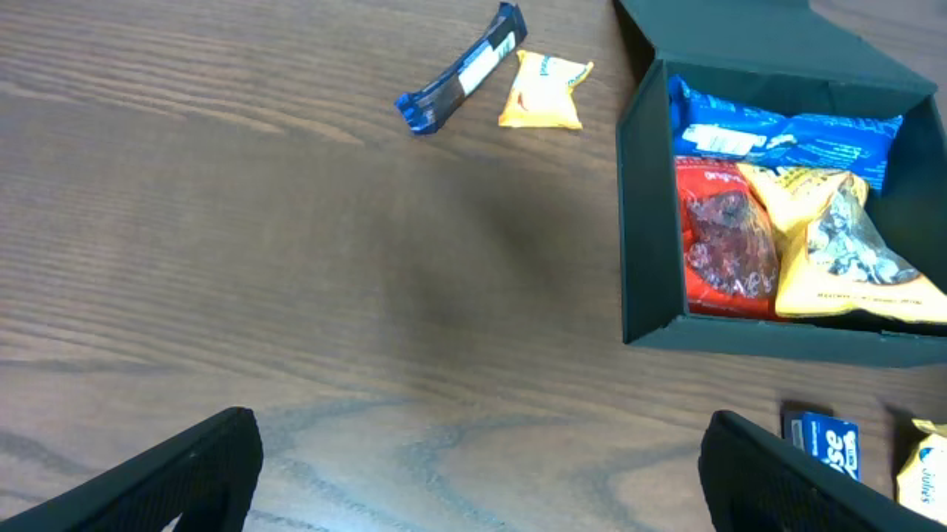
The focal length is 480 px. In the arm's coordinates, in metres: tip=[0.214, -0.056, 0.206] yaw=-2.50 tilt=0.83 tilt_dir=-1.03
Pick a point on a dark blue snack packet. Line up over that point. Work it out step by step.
Dark blue snack packet: at (425, 105)
Spot straight below the gripper: (437, 445)
Error right in the picture ≈ -0.020 m
Error up in the picture ≈ 0.234 m
Picture right, in the arm's axes = (cos(yaw), sin(yaw)) = (cos(-2.50), sin(-2.50)) = (-0.801, -0.598)
Picture up, in the arm's axes = (-sin(yaw), cos(yaw)) = (0.598, -0.801)
Move = error right × picture right + error up × picture up = -0.020 × (-0.801, -0.598) + 0.234 × (0.598, -0.801) = (0.156, -0.175) m
New position = tip + move = (0.214, -0.056) + (0.156, -0.175) = (0.370, -0.231) m
Distance to move = √(0.156² + (-0.175)²) = 0.234 m
Lined up already (within 0.02 m)? 0.234 ≥ 0.02, so no
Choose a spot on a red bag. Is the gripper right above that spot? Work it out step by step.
Red bag: at (731, 263)
Spot straight below the gripper: (437, 445)
Error right in the picture ≈ 0.185 m
Error up in the picture ≈ 0.113 m
Picture right, in the arm's axes = (cos(yaw), sin(yaw)) = (cos(-2.50), sin(-2.50)) = (-0.801, -0.598)
Picture up, in the arm's axes = (-sin(yaw), cos(yaw)) = (0.598, -0.801)
Move = error right × picture right + error up × picture up = 0.185 × (-0.801, -0.598) + 0.113 × (0.598, -0.801) = (-0.081, -0.201) m
New position = tip + move = (0.214, -0.056) + (-0.081, -0.201) = (0.133, -0.257) m
Distance to move = √((-0.081)² + (-0.201)²) = 0.217 m
Lined up (within 0.02 m)? 0.217 ≥ 0.02, so no
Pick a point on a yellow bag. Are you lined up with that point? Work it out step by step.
Yellow bag: at (540, 108)
Spot straight below the gripper: (437, 445)
Error right in the picture ≈ 0.067 m
Error up in the picture ≈ 0.241 m
Picture right, in the arm's axes = (cos(yaw), sin(yaw)) = (cos(-2.50), sin(-2.50)) = (-0.801, -0.598)
Picture up, in the arm's axes = (-sin(yaw), cos(yaw)) = (0.598, -0.801)
Move = error right × picture right + error up × picture up = 0.067 × (-0.801, -0.598) + 0.241 × (0.598, -0.801) = (0.090, -0.233) m
New position = tip + move = (0.214, -0.056) + (0.090, -0.233) = (0.304, -0.289) m
Distance to move = √(0.090² + (-0.233)²) = 0.250 m
Lined up (within 0.02 m)? 0.250 ≥ 0.02, so no
